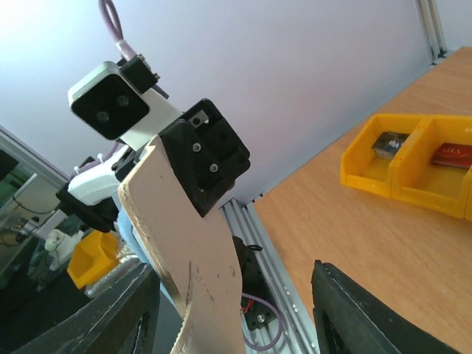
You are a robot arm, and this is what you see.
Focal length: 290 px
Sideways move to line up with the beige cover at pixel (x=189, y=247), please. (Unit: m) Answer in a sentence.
The arm's lateral step to align the jaws with the beige cover at pixel (x=189, y=247) is 0.02 m left.
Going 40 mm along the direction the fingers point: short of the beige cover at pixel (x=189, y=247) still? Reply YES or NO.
NO.
